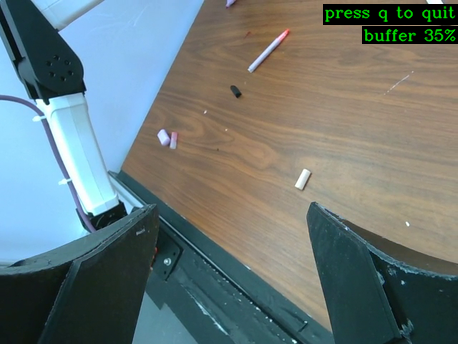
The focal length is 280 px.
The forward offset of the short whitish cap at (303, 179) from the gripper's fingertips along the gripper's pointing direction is 18 cm.
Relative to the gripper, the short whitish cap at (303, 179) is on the right.
